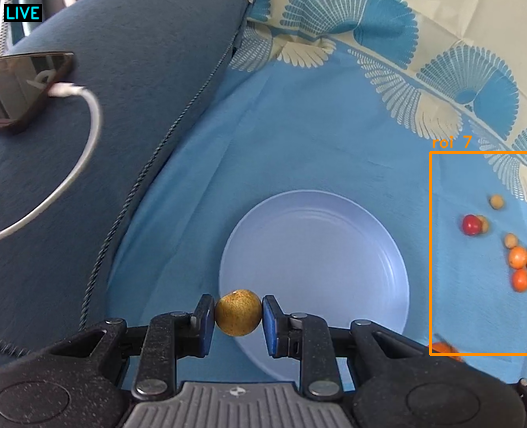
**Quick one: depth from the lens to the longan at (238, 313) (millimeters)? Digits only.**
127

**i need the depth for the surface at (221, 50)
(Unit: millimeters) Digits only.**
370

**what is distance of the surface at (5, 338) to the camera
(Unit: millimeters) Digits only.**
113

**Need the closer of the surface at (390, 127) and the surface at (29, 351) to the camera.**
surface at (29, 351)

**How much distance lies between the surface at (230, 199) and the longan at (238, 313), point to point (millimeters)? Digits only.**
199

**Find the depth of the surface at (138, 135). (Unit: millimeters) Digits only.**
238

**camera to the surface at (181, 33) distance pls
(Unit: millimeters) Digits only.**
266

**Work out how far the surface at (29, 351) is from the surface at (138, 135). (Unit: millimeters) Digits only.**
197

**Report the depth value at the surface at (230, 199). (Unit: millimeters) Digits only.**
315

